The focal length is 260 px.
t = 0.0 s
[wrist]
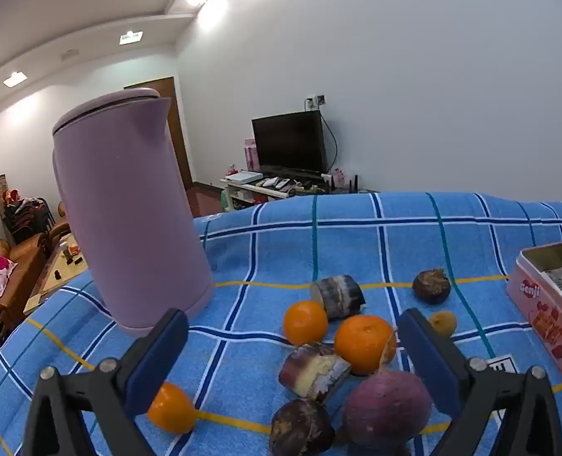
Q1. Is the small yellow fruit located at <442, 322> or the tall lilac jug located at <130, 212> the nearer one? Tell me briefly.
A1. Should be the small yellow fruit.

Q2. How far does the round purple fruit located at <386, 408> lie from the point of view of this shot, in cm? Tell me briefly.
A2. I'd say 9.2 centimeters.

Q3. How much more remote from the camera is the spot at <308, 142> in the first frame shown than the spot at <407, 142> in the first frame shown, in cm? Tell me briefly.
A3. It's 44.1 centimeters deeper.

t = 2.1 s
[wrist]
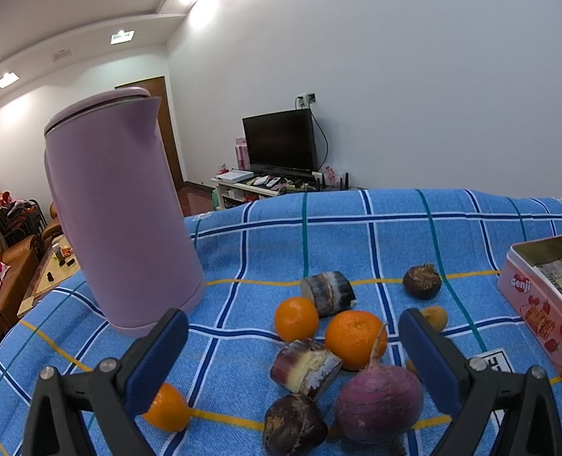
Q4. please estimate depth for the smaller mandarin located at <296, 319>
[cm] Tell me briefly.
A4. Looks like 18.4 centimeters.

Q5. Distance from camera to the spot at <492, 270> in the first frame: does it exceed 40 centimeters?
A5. no

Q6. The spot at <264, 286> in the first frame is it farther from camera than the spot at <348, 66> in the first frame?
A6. no

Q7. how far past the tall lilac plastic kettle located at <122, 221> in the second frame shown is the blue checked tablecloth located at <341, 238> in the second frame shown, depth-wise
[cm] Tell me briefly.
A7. I'd say 10.3 centimeters.

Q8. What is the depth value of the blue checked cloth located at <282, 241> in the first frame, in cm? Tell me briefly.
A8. I'd estimate 30.5 centimeters.

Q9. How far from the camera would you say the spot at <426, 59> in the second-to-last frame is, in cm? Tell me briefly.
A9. Somewhere near 94.8 centimeters.

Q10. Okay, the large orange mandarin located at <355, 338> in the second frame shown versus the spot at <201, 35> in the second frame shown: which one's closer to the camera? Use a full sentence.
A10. The large orange mandarin located at <355, 338> in the second frame shown is closest.

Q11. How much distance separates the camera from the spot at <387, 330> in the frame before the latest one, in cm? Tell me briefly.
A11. Its depth is about 15.7 centimeters.

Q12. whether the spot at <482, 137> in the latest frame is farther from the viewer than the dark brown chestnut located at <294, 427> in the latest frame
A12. yes

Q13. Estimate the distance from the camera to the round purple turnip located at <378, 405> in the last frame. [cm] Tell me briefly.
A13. Depth: 9.4 centimeters.

